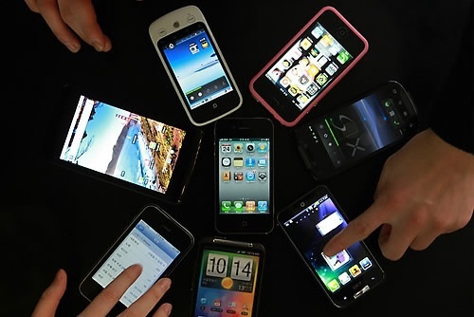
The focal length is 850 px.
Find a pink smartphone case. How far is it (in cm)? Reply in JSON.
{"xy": [327, 87], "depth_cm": 84.4}
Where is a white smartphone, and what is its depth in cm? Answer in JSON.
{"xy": [195, 65], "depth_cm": 84.5}
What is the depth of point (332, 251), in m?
0.817
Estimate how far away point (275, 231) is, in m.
0.843
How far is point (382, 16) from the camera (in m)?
0.846
